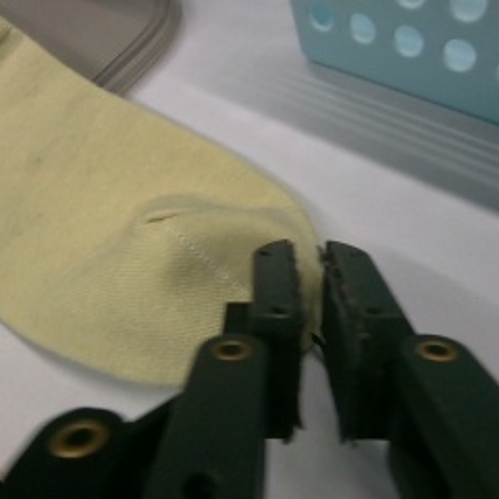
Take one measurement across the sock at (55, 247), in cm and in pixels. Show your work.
True span ≈ 8.1 cm
Edges: (9, 325), (141, 107)
Span in pixels = √((141 − 9)² + (325 − 107)²) = 255 px
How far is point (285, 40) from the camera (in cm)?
17.2
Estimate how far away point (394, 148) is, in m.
0.14
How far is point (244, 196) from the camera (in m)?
0.12
